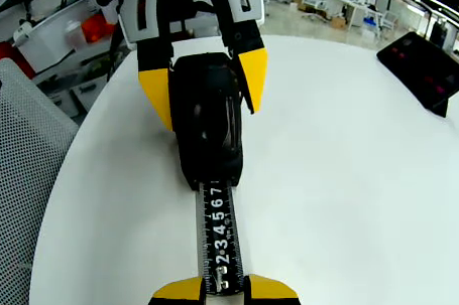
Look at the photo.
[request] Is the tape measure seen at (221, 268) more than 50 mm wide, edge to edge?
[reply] no
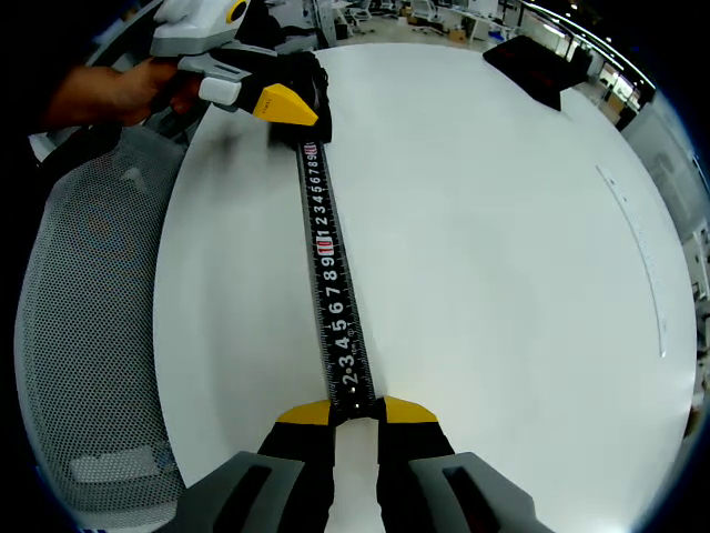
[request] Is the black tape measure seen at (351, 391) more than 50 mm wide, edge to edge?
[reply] no
